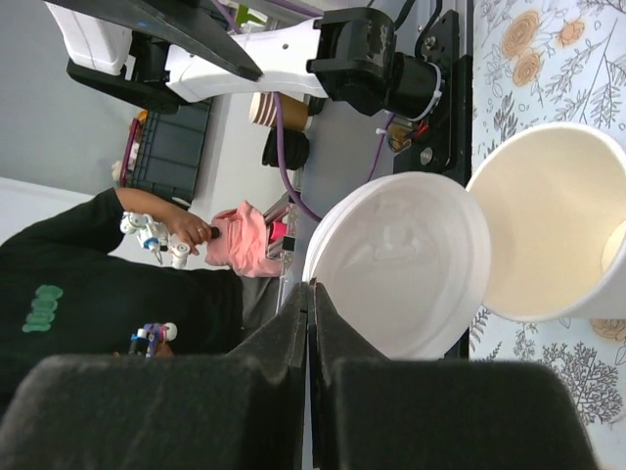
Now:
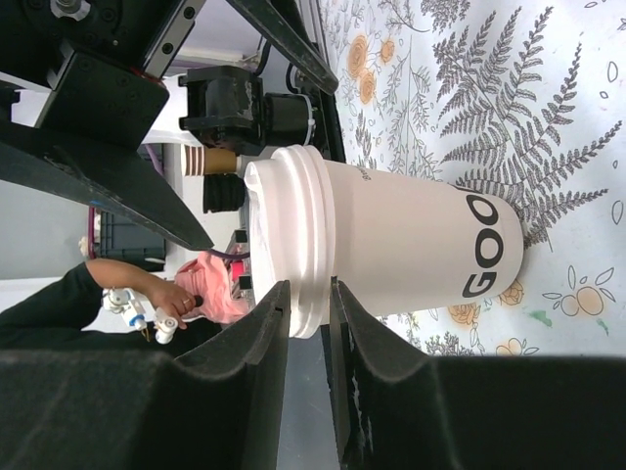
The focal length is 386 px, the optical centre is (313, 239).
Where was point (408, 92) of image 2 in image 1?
[592, 82]
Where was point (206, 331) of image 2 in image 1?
[228, 279]
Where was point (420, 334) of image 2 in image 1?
[536, 337]
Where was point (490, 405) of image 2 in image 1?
on the gripper
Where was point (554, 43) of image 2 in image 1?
out of view
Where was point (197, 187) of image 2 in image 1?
[238, 140]
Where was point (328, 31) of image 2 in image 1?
[480, 2]
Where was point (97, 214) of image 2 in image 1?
[135, 143]
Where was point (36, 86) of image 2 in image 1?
out of view
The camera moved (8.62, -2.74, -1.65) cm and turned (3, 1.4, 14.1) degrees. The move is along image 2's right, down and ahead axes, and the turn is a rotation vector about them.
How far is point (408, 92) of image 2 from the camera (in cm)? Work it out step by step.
In image 1: (592, 82)
Lens distortion: small
Corrected for the turn = (592, 82) rotated by (-3, -1.4, -14.1) degrees = (530, 48)
Shift in x = 530 - 408 = 122 px
Pixels from centre = 530 - 313 = 217 px
Depth = (focal length × move right - pixels from centre × move ahead) / shift = (386 × 8.62 - 217 × (-1.65)) / 122 = (3327.32 - (-358.05)) / 122 = 3685.37 / 122 = 30.2 cm
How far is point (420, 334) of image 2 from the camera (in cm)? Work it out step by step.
In image 1: (536, 337)
Lens distortion: small
Corrected for the turn = (536, 337) rotated by (-3, -1.4, -14.1) degrees = (545, 301)
Shift in x = 545 - 420 = 125 px
Pixels from centre = 545 - 313 = 232 px
Depth = (focal length × move right - pixels from centre × move ahead) / shift = (386 × 8.62 - 232 × (-1.65)) / 125 = (3327.32 - (-382.8)) / 125 = 3710.12 / 125 = 29.7 cm
